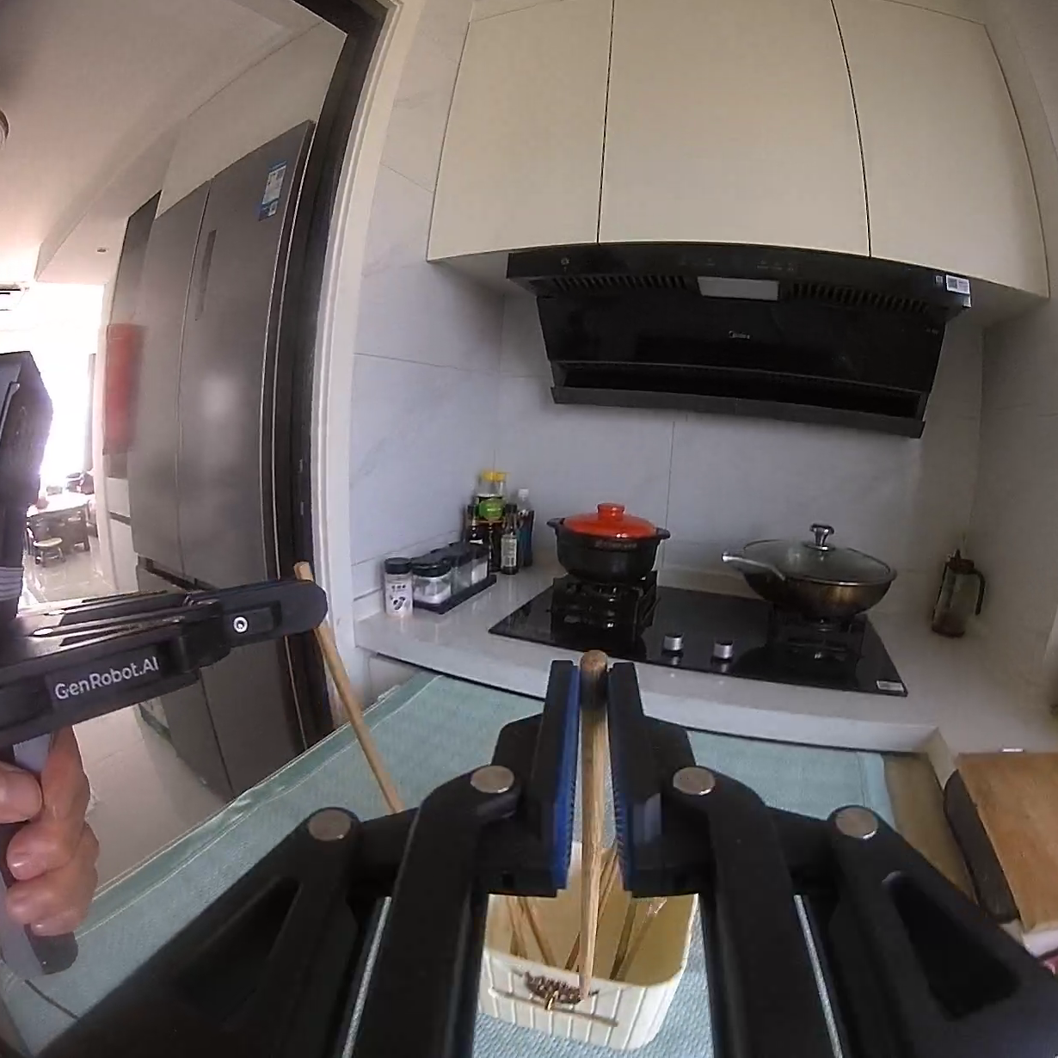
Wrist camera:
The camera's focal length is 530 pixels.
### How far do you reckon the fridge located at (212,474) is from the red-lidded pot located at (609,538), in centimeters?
88.7 centimeters

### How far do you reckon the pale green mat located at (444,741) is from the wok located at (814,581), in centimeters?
63.8 centimeters

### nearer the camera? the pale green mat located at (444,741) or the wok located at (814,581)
the pale green mat

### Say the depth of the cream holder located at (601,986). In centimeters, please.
24.3 centimeters

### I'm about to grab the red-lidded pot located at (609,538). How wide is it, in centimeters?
21.6 centimeters

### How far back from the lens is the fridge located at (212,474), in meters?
0.951 meters

